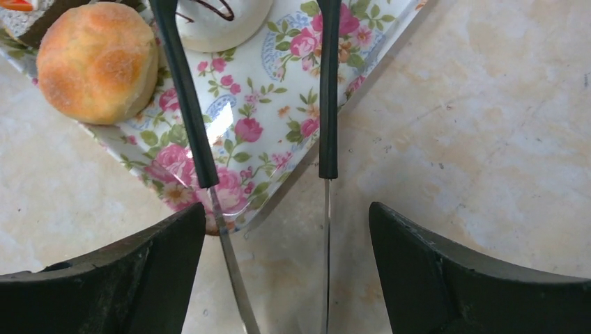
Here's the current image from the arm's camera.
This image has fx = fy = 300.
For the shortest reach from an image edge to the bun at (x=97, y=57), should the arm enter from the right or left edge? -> Left
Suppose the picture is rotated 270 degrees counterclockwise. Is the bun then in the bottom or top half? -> Top
